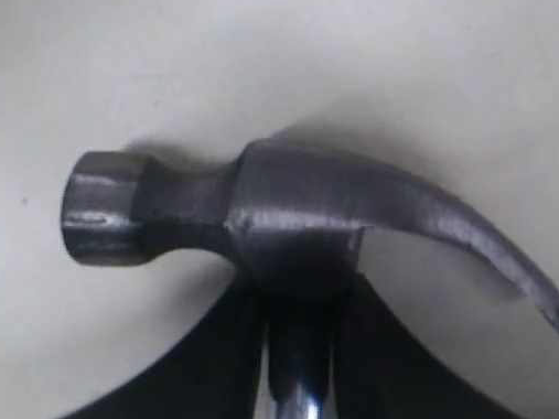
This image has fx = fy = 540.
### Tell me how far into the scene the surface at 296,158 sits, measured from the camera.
Estimated at 9.7 centimeters.

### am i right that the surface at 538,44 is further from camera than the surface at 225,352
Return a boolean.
True

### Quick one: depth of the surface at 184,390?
I'd say 7.1 centimeters.

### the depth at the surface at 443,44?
The depth is 10.8 centimeters.

